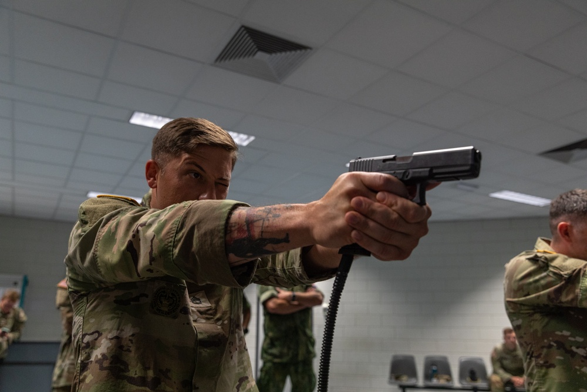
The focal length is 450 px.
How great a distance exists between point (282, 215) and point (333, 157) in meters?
4.79

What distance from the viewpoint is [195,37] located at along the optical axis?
10.1 ft

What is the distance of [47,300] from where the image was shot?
8.88 m

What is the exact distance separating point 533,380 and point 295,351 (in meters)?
2.38

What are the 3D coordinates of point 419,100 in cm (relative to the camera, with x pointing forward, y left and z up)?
(402, -113, 85)

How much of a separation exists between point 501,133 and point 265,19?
301cm

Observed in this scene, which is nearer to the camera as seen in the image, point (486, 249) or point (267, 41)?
point (267, 41)

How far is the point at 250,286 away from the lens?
9453 mm

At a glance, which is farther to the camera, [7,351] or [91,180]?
[91,180]

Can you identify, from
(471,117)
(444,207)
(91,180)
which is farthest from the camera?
(444,207)

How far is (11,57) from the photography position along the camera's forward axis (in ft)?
11.0

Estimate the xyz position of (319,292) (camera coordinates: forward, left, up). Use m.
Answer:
(3.90, -0.23, -0.83)

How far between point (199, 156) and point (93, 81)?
10.1ft

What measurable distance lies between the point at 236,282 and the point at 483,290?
8246 millimetres

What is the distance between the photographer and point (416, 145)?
5078 millimetres

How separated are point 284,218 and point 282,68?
303cm

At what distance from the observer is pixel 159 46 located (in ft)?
10.5

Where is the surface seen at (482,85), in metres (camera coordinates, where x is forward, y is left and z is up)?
(3.72, -1.57, 0.91)

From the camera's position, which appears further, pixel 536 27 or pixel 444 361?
pixel 444 361

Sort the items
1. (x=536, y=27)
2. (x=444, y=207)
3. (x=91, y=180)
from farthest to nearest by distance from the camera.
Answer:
(x=444, y=207) > (x=91, y=180) > (x=536, y=27)

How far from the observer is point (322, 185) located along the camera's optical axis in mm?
6586

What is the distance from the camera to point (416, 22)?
2.89 metres

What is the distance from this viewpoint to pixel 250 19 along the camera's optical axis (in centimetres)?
290
